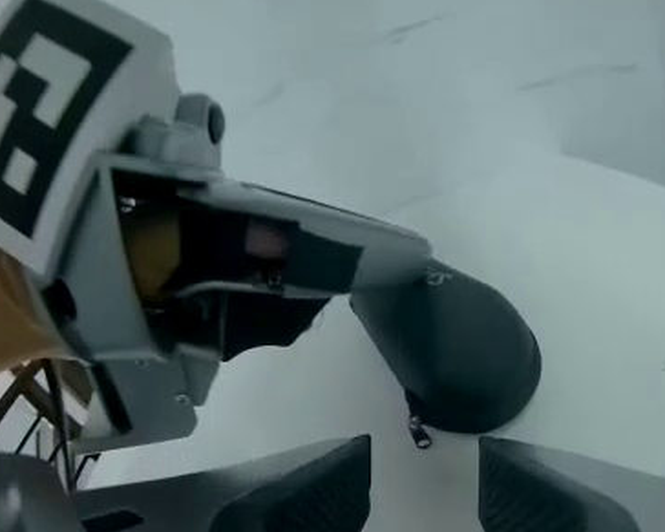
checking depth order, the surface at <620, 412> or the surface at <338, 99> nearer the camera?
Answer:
surface at <620, 412>
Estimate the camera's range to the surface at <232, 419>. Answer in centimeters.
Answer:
24.5
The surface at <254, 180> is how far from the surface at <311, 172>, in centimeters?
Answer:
11.5
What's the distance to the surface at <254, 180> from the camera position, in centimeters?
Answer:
55.4
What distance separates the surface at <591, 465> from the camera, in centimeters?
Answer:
3.9
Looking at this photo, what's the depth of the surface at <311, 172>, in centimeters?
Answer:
52.3
